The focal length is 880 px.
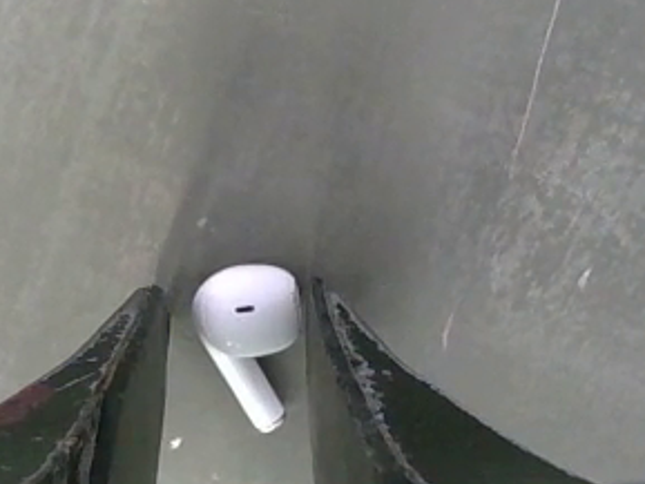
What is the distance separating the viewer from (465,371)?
156mm

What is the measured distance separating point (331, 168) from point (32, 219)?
53 millimetres

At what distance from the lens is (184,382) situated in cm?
15.9

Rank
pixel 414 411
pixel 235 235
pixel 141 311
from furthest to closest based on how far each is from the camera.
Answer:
pixel 235 235
pixel 141 311
pixel 414 411

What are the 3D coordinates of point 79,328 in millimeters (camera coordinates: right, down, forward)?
(-44, 16, 156)

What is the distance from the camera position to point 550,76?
0.138m

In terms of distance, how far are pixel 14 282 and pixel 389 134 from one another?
2.80 inches

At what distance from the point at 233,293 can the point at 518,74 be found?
59mm

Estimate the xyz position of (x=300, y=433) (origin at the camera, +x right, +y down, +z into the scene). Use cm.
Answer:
(-0.4, 3.5, 16.1)

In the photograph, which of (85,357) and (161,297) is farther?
(161,297)

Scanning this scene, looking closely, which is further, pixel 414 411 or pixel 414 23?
pixel 414 23

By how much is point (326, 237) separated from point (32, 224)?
5.1 centimetres

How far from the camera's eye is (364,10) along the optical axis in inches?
5.34

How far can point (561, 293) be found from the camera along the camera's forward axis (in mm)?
150

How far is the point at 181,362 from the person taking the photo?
6.20 inches

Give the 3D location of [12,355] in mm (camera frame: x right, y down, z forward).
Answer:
(-57, 21, 159)

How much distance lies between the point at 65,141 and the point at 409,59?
0.059 metres

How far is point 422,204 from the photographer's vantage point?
0.479 ft

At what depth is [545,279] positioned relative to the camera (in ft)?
0.491

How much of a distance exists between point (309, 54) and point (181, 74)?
0.069 ft

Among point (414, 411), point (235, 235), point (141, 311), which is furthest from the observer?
point (235, 235)

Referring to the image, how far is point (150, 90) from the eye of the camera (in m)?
0.141

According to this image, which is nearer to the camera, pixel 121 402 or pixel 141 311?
pixel 121 402
